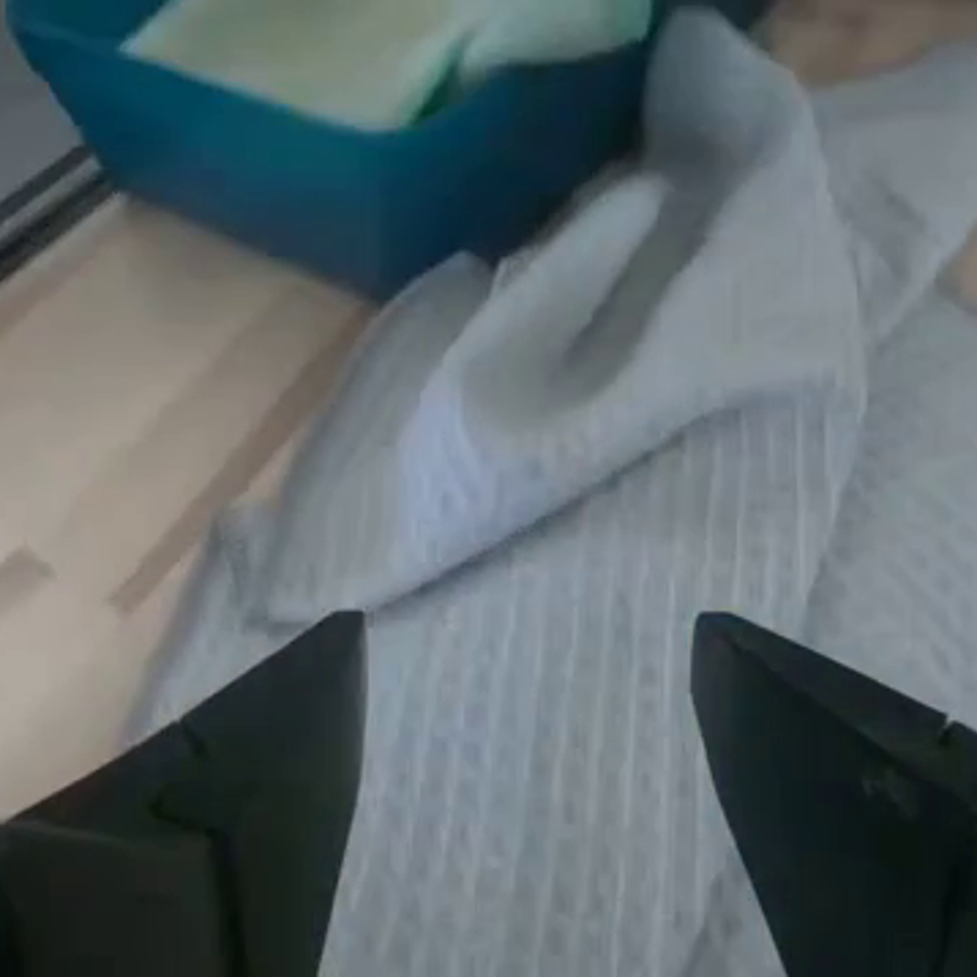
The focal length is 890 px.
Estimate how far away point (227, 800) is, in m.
0.061
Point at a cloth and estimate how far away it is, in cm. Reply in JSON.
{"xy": [689, 418], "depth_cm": 20.6}
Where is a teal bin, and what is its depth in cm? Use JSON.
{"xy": [361, 203], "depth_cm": 24.1}
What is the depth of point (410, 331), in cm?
26.8
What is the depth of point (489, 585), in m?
0.207
